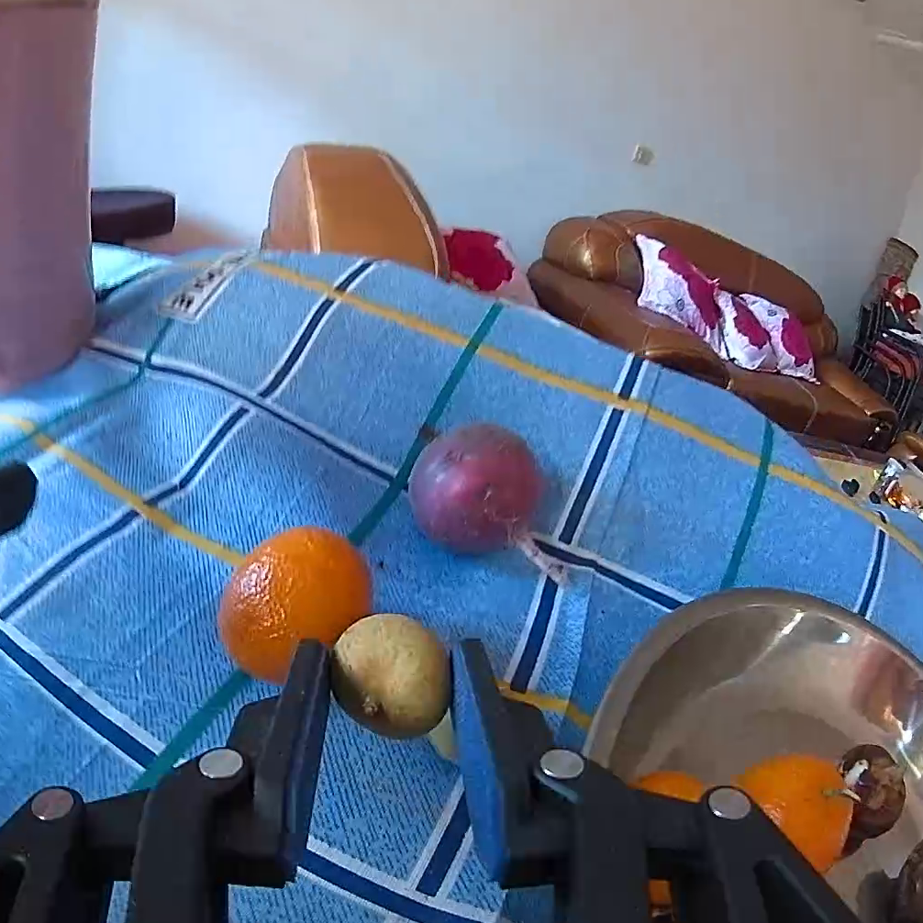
- Tell me how wide the purple round fruit @ (475, 487) is.
- 2.1 inches
- Say the depth of the small yellow-brown fruit @ (393, 675).
- 4.2 inches
- Find the depth of the purple round fruit @ (475, 487).
- 7.9 inches
- Depth reading at the steel bowl?
- 7.0 inches
